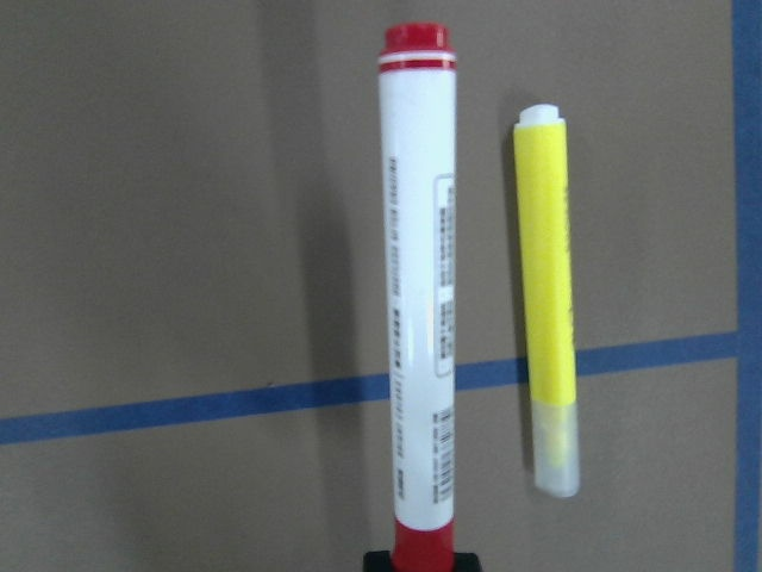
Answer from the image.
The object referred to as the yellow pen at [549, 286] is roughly 13.4cm long.
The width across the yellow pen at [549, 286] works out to 1.5cm.
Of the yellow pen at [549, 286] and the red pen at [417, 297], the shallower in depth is the red pen.
